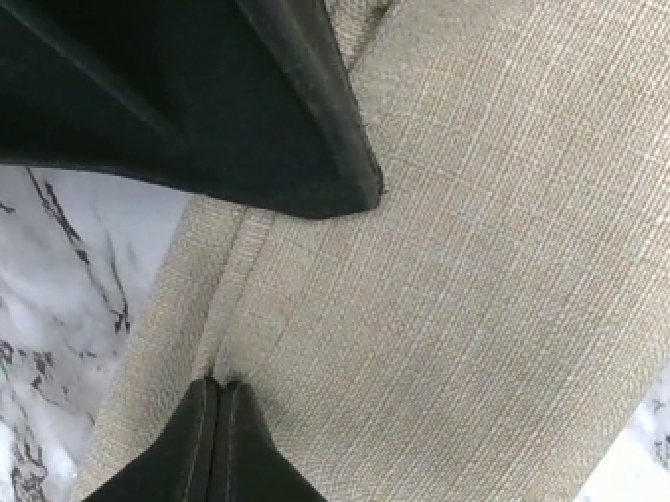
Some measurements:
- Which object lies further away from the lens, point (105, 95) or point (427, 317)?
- point (427, 317)
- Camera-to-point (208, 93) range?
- approximately 10 cm
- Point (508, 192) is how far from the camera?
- approximately 14 cm
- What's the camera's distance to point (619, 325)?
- approximately 14 cm
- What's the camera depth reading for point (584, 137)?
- approximately 14 cm
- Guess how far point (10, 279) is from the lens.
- approximately 15 cm
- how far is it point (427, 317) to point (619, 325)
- approximately 3 cm
